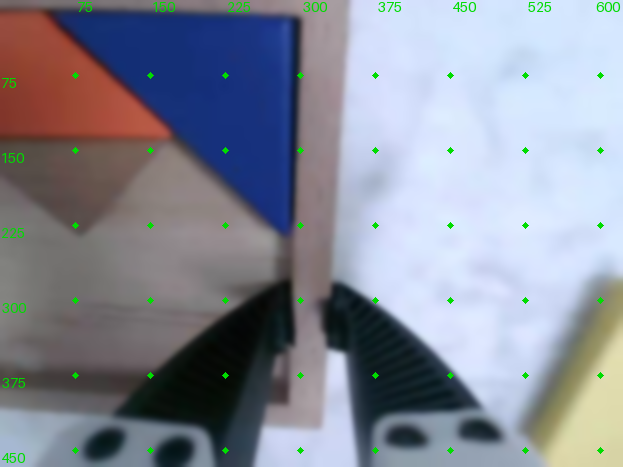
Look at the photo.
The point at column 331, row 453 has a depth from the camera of 13.7 centimeters.
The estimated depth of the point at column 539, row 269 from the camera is 10.6 centimeters.
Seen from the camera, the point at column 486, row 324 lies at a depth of 11.4 centimeters.
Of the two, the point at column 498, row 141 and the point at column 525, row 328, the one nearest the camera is the point at column 498, row 141.
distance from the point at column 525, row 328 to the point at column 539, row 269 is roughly 1.8 centimeters
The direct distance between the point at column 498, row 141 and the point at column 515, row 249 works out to 2.7 centimeters.
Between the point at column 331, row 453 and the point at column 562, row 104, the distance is 11.5 centimeters.
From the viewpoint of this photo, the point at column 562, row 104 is 8.8 centimeters away.
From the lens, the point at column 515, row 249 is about 10.4 centimeters away.
